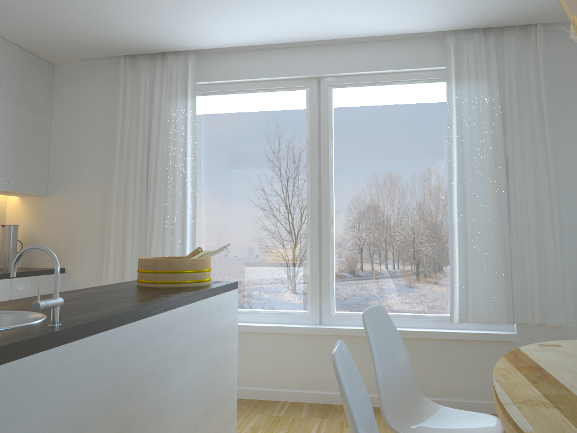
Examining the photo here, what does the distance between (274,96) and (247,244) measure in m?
1.21

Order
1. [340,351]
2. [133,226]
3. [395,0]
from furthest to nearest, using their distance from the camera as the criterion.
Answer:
[133,226] → [395,0] → [340,351]

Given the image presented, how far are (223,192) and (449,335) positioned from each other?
6.58ft

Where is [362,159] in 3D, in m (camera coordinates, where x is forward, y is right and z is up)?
(3.86, 0.57, 0.44)

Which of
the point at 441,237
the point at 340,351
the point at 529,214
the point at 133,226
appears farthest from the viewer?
the point at 133,226

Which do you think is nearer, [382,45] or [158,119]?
[382,45]

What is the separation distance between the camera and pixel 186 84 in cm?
400

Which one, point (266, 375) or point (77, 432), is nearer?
point (77, 432)

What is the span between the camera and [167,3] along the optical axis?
317cm

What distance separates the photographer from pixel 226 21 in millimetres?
3438

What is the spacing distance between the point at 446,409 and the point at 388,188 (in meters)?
1.94

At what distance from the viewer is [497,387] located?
1.58 metres

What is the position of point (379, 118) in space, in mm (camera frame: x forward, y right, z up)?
(3848, 707, 760)

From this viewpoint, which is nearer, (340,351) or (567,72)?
(340,351)

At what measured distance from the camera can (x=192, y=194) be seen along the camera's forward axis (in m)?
3.98

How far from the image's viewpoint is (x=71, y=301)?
1.92m

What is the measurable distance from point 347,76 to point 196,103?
4.05 feet

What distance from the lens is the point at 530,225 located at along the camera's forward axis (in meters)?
3.44

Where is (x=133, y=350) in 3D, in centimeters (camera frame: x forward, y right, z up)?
(168, -51, -44)

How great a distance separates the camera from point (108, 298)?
6.53ft

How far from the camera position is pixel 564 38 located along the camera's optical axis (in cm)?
353

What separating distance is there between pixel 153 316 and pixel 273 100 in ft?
8.47

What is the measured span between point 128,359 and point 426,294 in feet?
8.48
